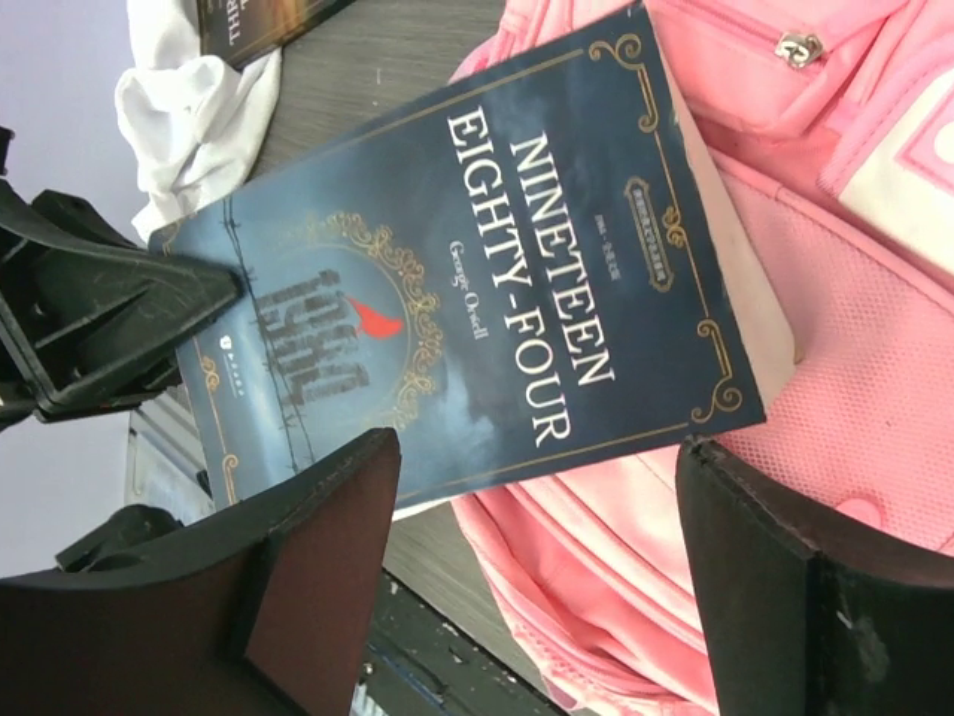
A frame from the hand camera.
> Along whichever side is longest, how long is the book at [489, 269], in mm?
~218 mm
> How wide must the gripper open to fit around the book at [489, 269], in mm?
~139 mm
> Could you estimate how far the book at [489, 269] is from the camera, in mm?
~224 mm
> How distant is the book at [489, 269] from the bag at [950, 149], in mm?
~150 mm
